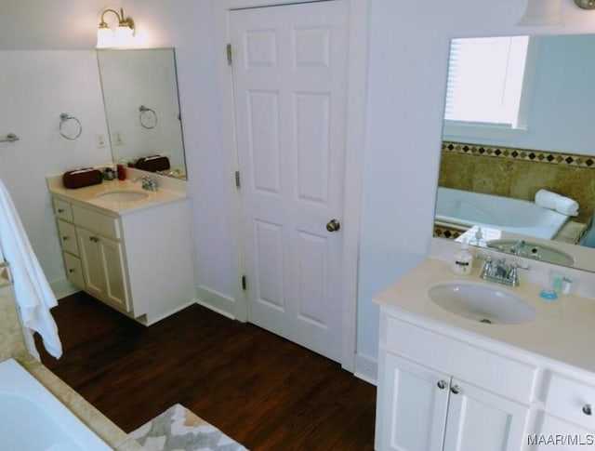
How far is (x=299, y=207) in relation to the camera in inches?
102

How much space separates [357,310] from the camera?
2.51 metres

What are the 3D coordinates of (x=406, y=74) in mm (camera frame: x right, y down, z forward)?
(471, -649, 2006)

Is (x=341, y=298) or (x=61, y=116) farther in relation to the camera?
(x=61, y=116)

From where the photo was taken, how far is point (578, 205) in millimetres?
1761

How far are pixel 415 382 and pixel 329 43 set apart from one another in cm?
156

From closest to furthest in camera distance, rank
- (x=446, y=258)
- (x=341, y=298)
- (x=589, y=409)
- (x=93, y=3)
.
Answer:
(x=589, y=409) → (x=446, y=258) → (x=341, y=298) → (x=93, y=3)

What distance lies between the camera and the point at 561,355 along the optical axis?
141 centimetres

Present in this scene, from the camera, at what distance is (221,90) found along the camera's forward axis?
2719 mm

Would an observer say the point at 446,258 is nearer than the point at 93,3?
Yes

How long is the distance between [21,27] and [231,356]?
242 centimetres

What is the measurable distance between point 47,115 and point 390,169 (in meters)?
2.48

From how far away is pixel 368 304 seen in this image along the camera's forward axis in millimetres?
2465

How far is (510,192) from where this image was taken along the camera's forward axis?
6.28 ft

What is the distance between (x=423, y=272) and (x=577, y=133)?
2.56ft

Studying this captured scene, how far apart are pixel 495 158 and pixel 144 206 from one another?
2090mm

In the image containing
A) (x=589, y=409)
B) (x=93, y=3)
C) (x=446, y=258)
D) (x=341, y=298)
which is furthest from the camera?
(x=93, y=3)

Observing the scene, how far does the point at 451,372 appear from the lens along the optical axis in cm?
165

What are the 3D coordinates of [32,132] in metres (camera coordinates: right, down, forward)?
(-1.82, -0.64, 3.19)

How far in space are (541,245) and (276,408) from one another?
1475 mm

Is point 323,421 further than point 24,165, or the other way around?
point 24,165

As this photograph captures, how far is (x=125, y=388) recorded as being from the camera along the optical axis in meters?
2.55

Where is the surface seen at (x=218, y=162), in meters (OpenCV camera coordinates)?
(-0.50, -0.40, 2.94)
